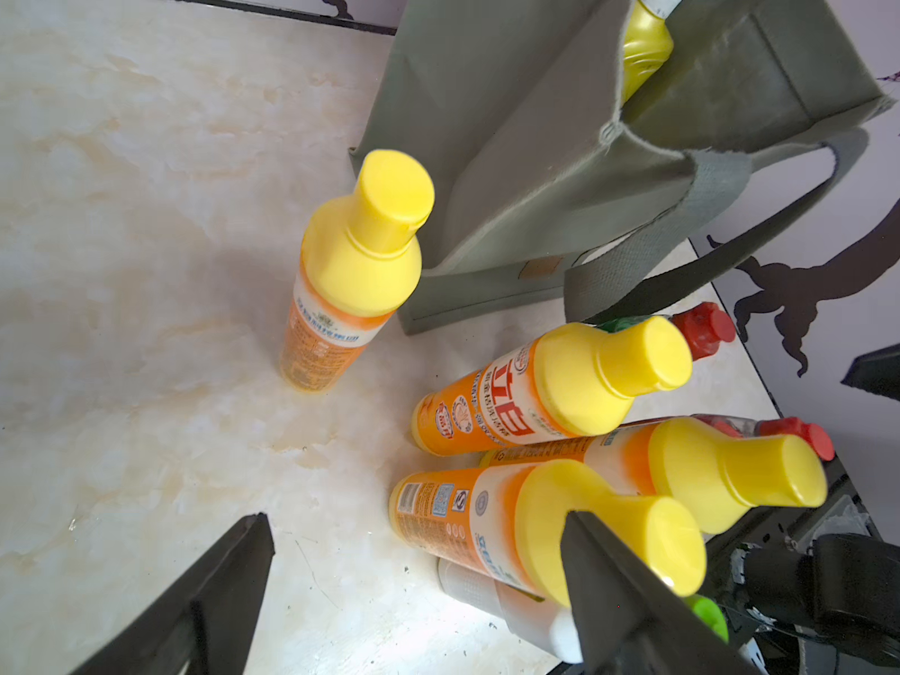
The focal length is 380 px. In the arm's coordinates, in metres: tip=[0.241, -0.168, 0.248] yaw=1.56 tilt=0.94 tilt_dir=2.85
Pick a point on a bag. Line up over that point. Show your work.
Bag: pixel (722, 102)
Spot straight below the gripper: (308, 515)
Offset right in the picture ≈ 0.264 m
Offset up in the picture ≈ 0.280 m
Picture right, in the arm's axes = (cos(yaw), sin(yaw)) = (cos(1.56), sin(1.56)) = (0.011, 1.000)
Picture up, in the arm's axes = (-sin(yaw), cos(yaw)) = (-1.000, 0.011)
Move = offset right · picture right + offset up · picture up = 0.264 · (0.011, 1.000) + 0.280 · (-1.000, 0.011) = (-0.277, 0.267) m
Target = tip + move = (0.241, -0.168) + (-0.277, 0.267) = (-0.036, 0.099) m
Length of the move = √((-0.277)² + 0.267²) = 0.385 m
Already lined up (within 0.02 m)? 0.385 ≥ 0.02, so no
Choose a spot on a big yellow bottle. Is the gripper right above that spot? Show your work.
Big yellow bottle: pixel (359, 275)
Spot straight below the gripper: (308, 515)
Offset right in the picture ≈ -0.012 m (measured in the arm's xy plane; from this camera angle, the point appears right of the landing spot)
Offset up in the picture ≈ 0.086 m
Picture right, in the arm's axes = (cos(yaw), sin(yaw)) = (cos(1.56), sin(1.56)) = (0.011, 1.000)
Picture up, in the arm's axes = (-sin(yaw), cos(yaw)) = (-1.000, 0.011)
Move = offset right · picture right + offset up · picture up = -0.012 · (0.011, 1.000) + 0.086 · (-1.000, 0.011) = (-0.086, -0.011) m
Target = tip + move = (0.241, -0.168) + (-0.086, -0.011) = (0.155, -0.179) m
Length of the move = √((-0.086)² + (-0.011)²) = 0.087 m
Lined up (within 0.02 m)? 0.087 ≥ 0.02, so no
